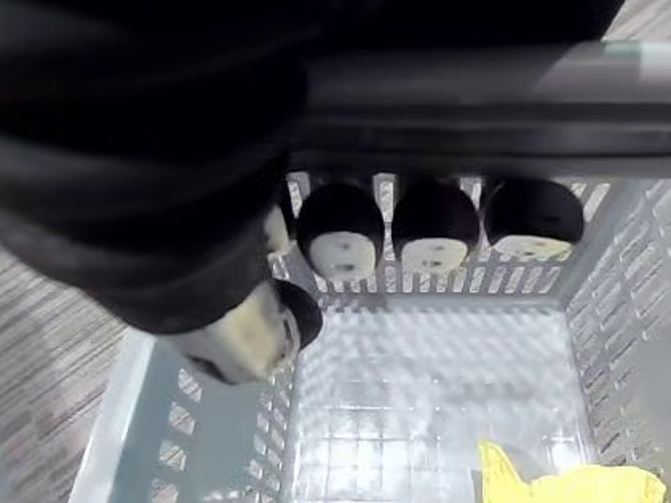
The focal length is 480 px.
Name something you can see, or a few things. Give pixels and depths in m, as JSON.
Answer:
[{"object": "pale grey perforated plastic basket", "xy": [663, 361], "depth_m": 0.246}]

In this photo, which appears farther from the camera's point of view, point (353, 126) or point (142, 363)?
point (142, 363)

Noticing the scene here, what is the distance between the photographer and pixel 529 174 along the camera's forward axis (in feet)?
0.300

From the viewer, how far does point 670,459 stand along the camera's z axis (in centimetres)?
23.5

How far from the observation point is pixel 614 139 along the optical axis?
0.079m

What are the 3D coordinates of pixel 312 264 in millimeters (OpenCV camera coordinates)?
(-5, 3, 110)

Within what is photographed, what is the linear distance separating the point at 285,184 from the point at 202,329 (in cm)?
3.1

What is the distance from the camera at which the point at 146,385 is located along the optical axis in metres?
0.176

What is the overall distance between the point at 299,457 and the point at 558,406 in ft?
0.607

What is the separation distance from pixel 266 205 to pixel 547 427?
32.5 cm

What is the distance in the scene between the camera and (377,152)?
8.6 cm

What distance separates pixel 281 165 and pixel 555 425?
327 millimetres

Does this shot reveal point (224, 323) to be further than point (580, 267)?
No

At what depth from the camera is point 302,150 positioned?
86 millimetres

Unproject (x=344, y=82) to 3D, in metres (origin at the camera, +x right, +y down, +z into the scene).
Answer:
(0.001, -0.025, 0.074)

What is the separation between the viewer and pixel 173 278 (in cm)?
6.4

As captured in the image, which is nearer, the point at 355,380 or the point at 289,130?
the point at 289,130

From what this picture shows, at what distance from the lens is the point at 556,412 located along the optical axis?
1.081 ft
